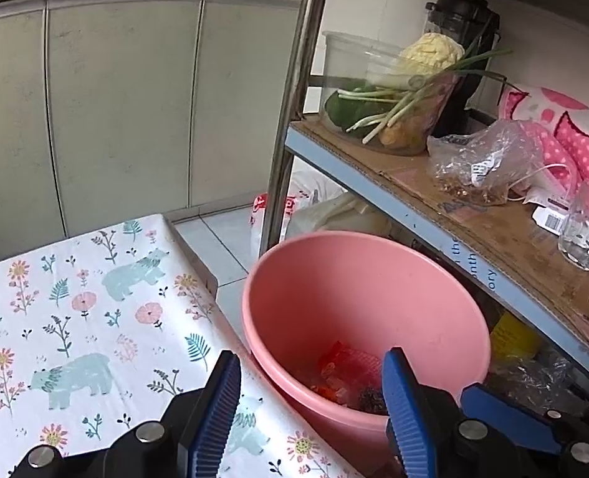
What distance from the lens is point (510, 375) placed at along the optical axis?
529 millimetres

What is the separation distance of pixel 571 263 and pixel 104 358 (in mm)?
499

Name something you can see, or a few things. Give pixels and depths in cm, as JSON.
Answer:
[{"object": "pink bucket", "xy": [367, 313], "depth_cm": 43.5}, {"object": "table", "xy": [5, 338], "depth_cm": 23.4}]

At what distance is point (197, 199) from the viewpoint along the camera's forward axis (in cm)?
117.4

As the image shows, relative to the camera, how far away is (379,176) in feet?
1.626

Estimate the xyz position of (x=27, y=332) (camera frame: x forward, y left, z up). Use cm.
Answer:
(24.5, 21.3, -7.0)

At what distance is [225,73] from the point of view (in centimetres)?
98.4

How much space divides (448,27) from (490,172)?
0.343 m

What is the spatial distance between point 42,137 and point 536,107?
1065 mm

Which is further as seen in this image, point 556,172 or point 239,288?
point 239,288

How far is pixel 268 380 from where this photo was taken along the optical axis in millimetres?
256

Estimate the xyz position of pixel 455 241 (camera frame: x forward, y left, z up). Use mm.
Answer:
(425, -189, -2)

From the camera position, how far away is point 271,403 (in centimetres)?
23.2

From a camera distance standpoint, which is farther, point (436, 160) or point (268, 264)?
point (436, 160)

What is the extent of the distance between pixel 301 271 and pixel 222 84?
79.4 centimetres

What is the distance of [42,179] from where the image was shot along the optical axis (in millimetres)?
821

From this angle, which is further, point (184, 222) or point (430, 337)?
point (184, 222)

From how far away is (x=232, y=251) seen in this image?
1135mm
